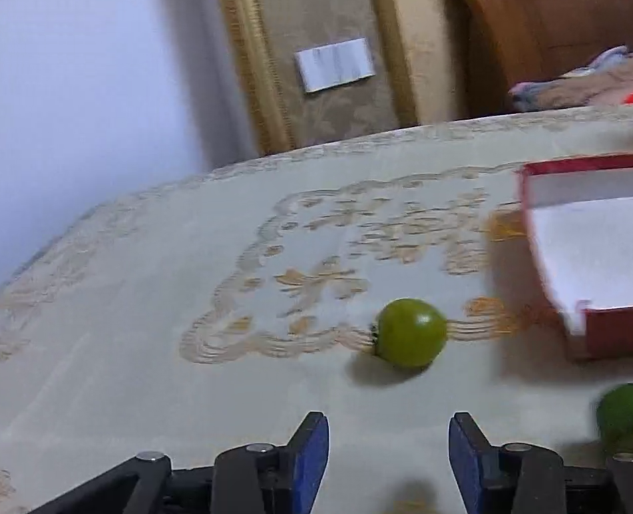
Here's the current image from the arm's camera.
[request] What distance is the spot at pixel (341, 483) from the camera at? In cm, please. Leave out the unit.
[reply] 18.3
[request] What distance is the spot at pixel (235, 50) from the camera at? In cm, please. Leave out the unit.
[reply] 89.1
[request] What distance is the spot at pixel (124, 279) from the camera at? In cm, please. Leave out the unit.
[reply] 45.1
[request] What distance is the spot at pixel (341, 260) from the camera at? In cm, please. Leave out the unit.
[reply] 36.1
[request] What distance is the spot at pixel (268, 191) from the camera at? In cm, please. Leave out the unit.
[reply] 57.4
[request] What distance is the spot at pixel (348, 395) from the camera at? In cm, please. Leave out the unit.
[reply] 23.0
